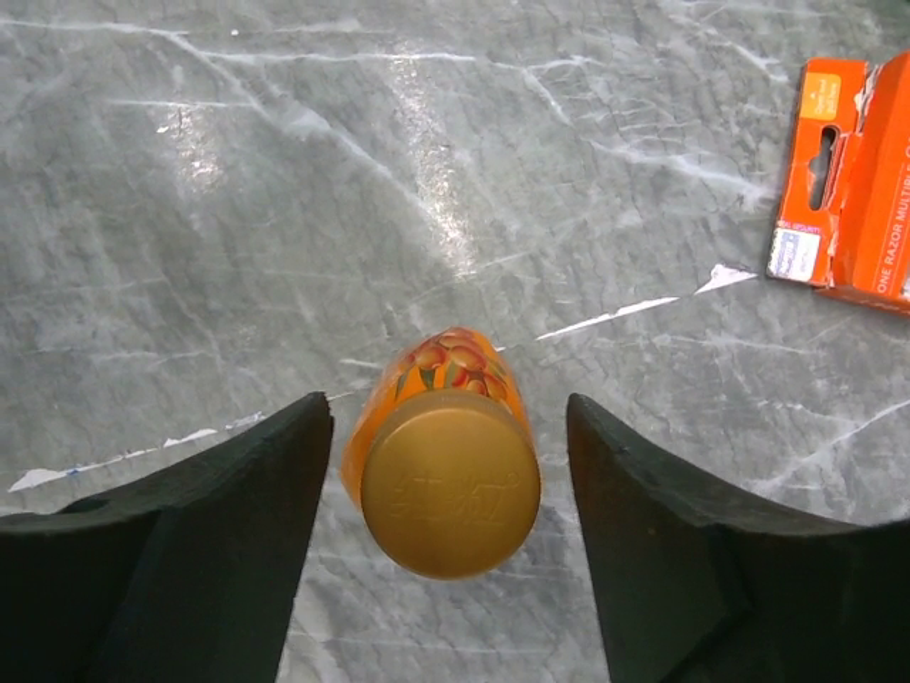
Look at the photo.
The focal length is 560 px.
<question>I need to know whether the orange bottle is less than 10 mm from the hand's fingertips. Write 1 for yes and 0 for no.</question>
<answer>0</answer>
